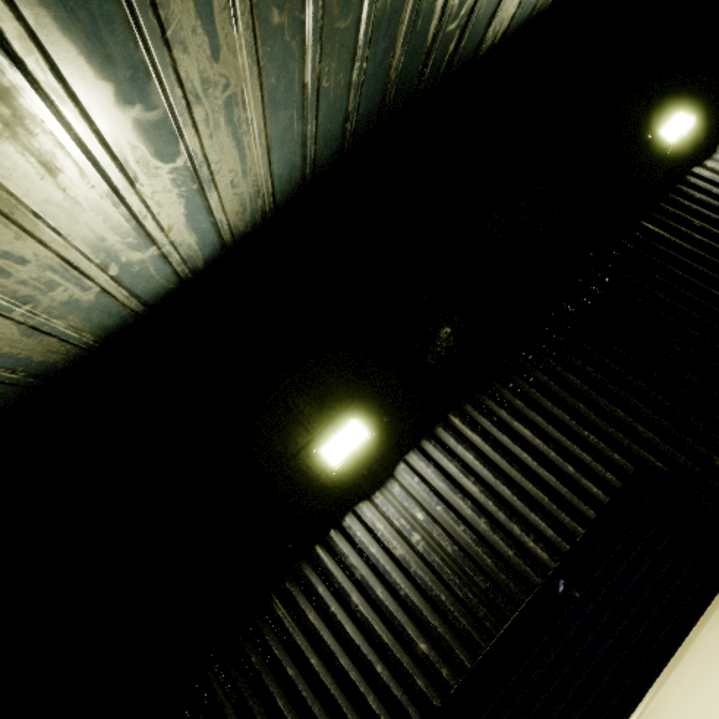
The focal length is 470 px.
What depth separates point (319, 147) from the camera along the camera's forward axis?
12.8 feet

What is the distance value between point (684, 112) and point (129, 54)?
20.1 feet

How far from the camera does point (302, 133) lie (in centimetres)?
352

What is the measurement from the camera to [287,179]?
156 inches

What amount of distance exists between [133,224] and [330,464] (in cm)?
241

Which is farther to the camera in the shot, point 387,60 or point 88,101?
point 387,60

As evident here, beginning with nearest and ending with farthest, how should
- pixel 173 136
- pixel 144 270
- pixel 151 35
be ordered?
1. pixel 151 35
2. pixel 173 136
3. pixel 144 270

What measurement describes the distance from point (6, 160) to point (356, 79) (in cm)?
249

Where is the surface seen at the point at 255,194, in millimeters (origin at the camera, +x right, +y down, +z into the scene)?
(-857, -1368, 3768)

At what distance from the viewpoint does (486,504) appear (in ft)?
12.7

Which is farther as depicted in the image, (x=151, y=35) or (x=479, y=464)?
(x=479, y=464)

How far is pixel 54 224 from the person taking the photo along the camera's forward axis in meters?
2.44

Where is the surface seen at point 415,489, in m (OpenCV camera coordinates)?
(0.47, 1.08, 4.01)

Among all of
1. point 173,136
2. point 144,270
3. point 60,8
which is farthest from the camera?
point 144,270

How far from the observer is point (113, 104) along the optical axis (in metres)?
2.08

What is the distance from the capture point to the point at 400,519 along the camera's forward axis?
12.9 ft

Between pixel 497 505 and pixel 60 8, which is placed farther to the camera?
pixel 497 505

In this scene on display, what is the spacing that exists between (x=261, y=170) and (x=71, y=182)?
1.54 metres

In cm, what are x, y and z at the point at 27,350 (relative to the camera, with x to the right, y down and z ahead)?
(-231, -6, 323)

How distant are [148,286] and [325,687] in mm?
3280

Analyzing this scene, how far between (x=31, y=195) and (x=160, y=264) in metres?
1.41

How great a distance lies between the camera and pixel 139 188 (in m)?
2.69

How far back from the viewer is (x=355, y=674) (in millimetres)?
3537
